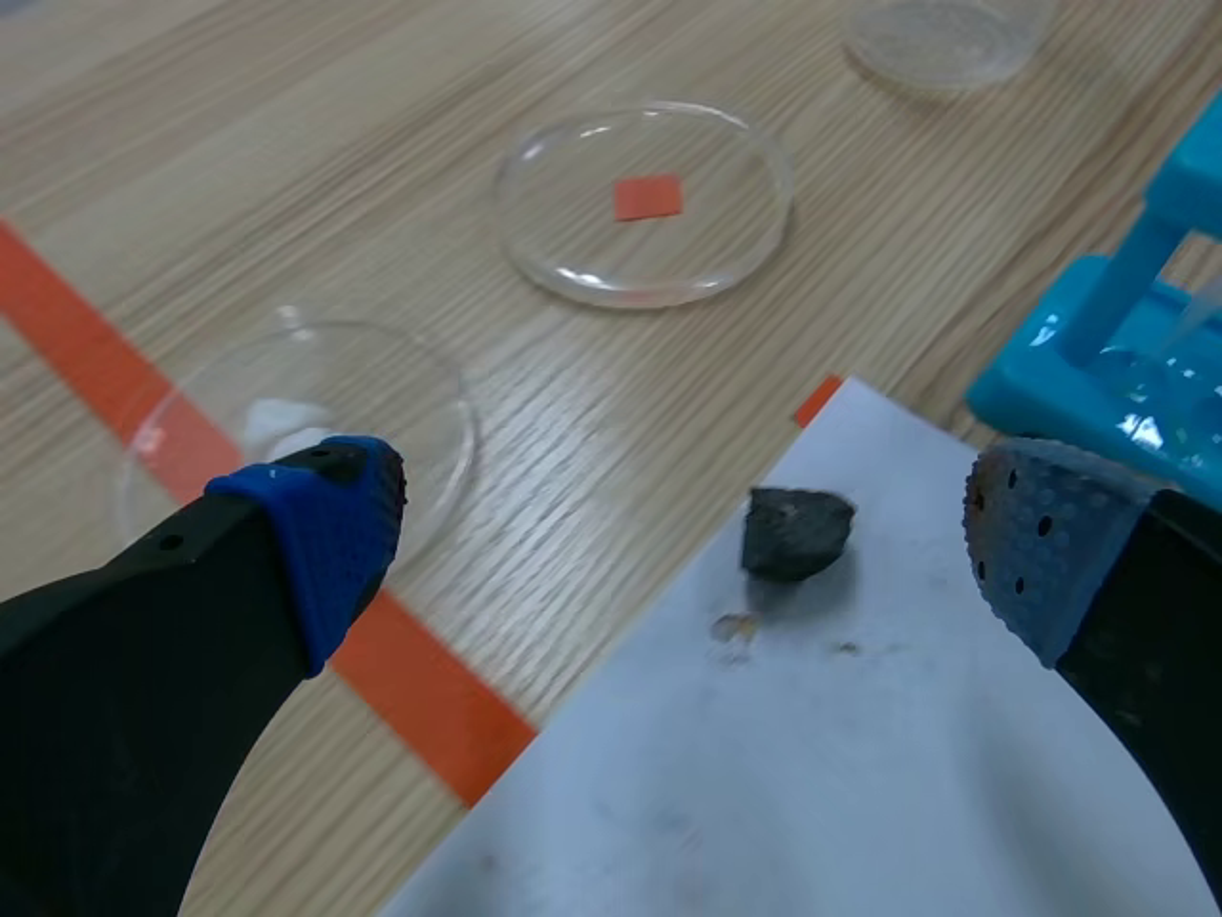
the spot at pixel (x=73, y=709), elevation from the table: 95 mm.
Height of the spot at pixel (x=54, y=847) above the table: 92 mm.
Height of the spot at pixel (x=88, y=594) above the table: 99 mm.
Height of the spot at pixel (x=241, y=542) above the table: 85 mm.
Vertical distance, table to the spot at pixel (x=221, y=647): 80 mm.
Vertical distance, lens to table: 155 mm.
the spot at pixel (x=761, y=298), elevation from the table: 0 mm.
